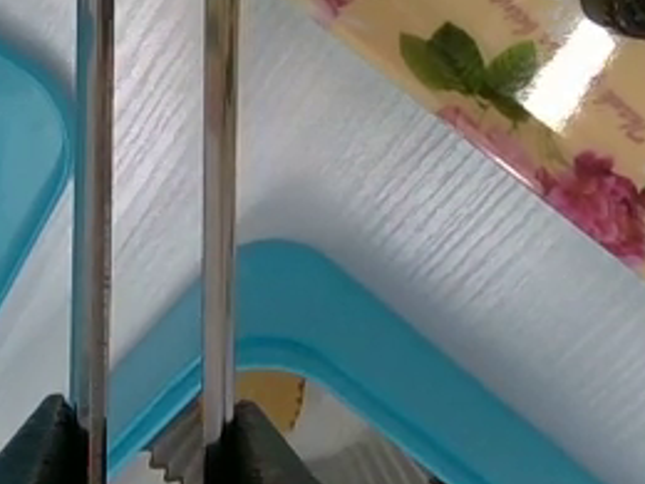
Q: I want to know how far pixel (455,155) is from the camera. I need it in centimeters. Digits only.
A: 24.1
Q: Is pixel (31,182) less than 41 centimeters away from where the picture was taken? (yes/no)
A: yes
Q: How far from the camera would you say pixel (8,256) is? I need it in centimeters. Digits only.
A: 24.7
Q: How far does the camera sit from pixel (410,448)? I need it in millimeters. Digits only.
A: 203
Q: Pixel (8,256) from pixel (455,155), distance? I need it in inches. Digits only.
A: 4.6
